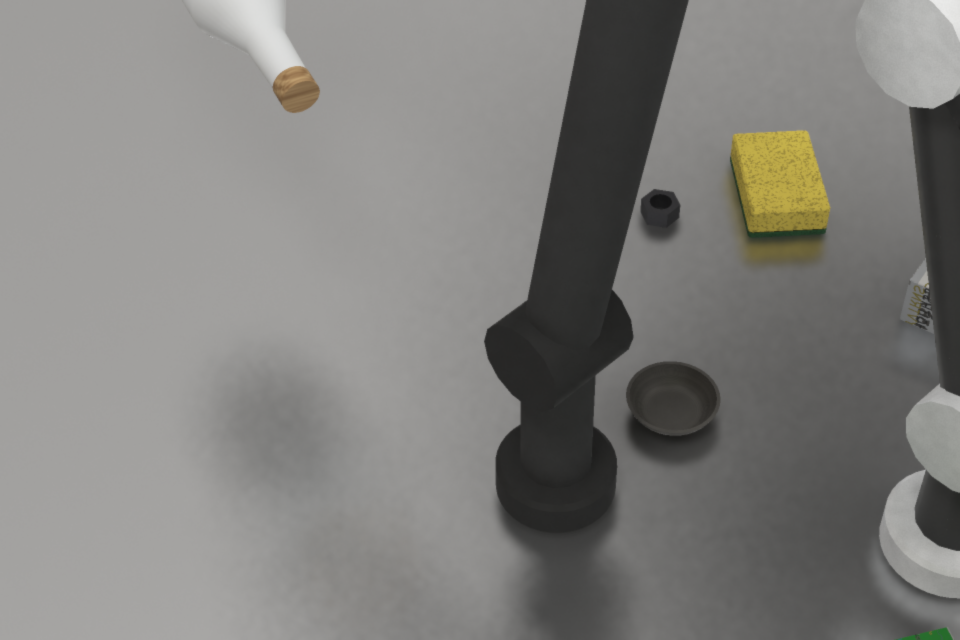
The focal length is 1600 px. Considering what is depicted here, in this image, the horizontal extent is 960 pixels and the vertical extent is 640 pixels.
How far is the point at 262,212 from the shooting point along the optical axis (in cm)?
151.7

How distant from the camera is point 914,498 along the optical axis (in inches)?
48.44

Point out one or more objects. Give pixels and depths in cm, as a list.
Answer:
- sponge (779, 184): 147.9 cm
- nut (661, 202): 150.5 cm

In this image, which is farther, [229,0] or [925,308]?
[925,308]

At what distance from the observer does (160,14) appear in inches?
68.29

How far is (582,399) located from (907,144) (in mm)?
566

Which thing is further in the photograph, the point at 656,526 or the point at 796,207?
the point at 796,207

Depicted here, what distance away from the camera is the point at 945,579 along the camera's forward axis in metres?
1.190

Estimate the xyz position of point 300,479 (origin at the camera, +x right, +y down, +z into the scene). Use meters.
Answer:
(-0.146, 0.130, 1.300)

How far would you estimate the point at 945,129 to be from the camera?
97.8cm

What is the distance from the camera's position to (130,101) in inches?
64.34

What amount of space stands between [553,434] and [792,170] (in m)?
0.441

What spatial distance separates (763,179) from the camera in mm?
1484

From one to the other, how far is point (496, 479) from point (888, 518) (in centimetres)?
30.4

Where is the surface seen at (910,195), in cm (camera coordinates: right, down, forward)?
(40.8, -11.8, 151.4)

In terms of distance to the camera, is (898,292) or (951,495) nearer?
(951,495)

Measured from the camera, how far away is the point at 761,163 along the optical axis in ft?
4.920

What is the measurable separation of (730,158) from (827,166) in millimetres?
94
